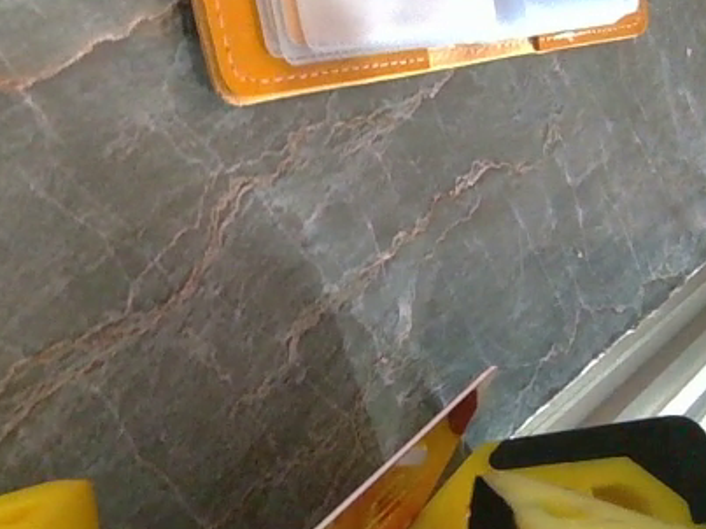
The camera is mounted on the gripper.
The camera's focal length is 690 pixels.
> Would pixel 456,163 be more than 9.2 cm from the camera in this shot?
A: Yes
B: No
A: Yes
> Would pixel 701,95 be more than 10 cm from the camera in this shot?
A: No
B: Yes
B: Yes
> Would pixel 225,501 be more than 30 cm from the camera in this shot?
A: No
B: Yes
A: No
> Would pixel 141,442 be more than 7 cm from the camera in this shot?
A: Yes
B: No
A: Yes
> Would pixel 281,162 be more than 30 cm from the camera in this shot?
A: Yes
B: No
B: No
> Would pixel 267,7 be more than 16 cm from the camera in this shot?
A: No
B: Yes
A: No
